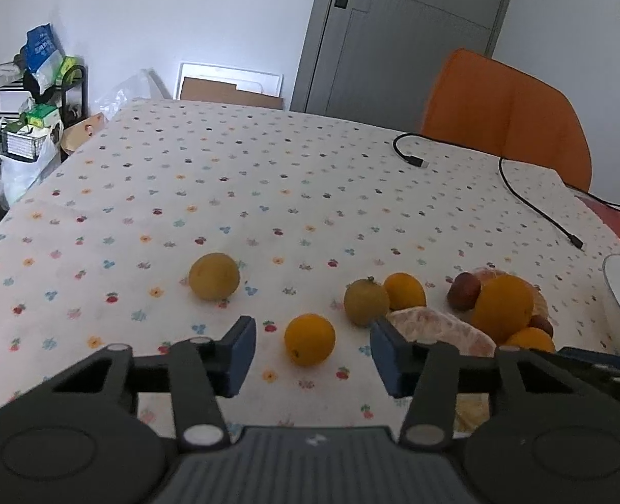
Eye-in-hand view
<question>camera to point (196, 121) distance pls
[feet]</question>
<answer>1.4</answer>
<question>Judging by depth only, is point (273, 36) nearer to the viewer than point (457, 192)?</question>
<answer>nope</answer>
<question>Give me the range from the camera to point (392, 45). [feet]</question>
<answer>5.0</answer>
